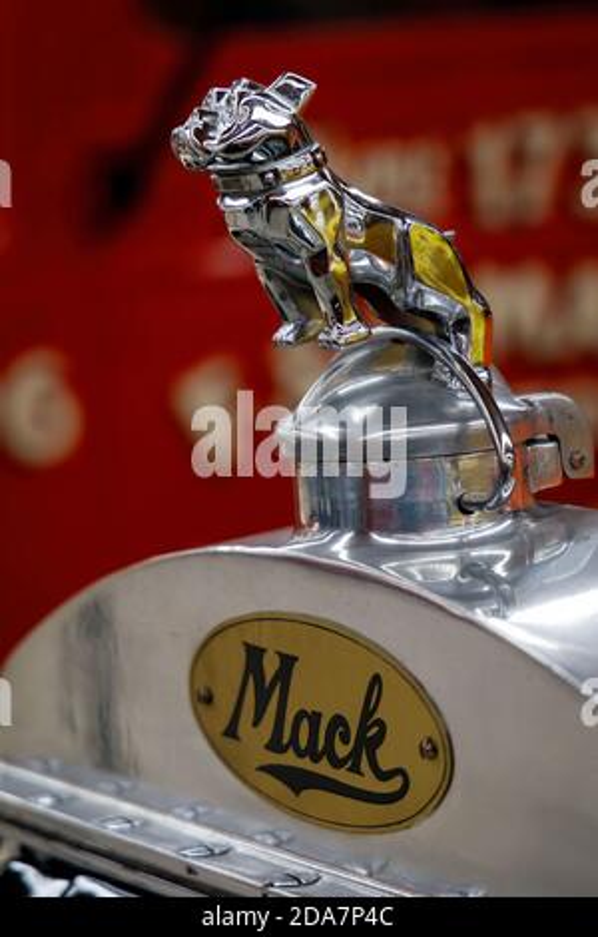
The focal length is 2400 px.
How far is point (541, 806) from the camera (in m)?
0.643
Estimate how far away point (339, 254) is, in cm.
68.3
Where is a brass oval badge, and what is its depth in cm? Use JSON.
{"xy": [321, 722], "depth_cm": 69.5}
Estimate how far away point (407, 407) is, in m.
0.695
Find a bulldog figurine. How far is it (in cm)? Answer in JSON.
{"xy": [323, 228], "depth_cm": 67.9}
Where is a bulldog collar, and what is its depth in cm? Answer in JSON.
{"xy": [270, 172], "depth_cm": 67.0}
